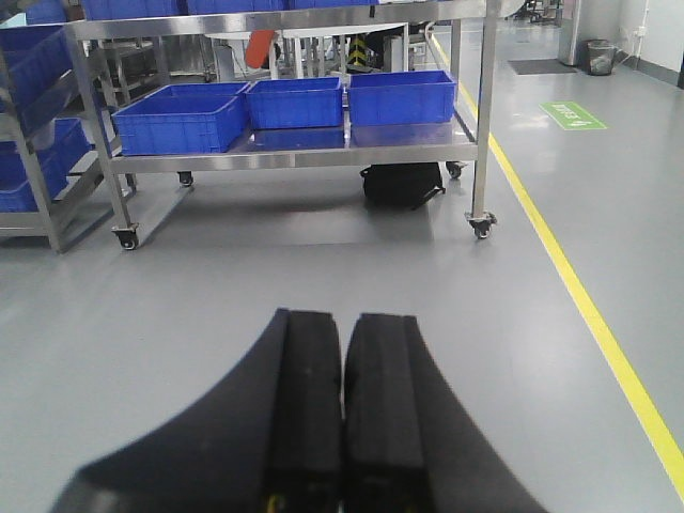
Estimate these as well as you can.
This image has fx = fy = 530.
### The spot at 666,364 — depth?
1.41 m

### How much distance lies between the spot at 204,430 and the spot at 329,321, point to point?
0.04 m

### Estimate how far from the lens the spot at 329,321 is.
0.11 m

